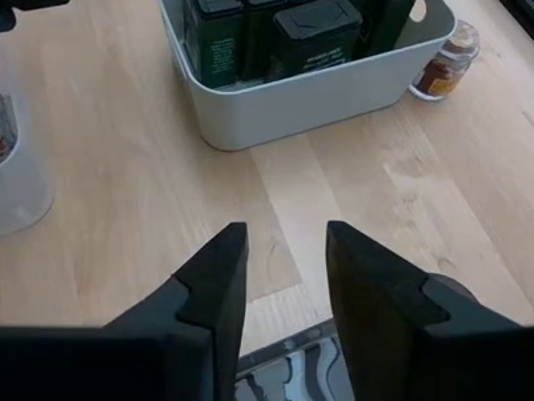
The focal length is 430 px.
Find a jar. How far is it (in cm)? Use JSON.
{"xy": [442, 75], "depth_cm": 34.1}
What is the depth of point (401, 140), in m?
0.35
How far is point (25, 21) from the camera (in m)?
0.39
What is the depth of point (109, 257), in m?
0.29
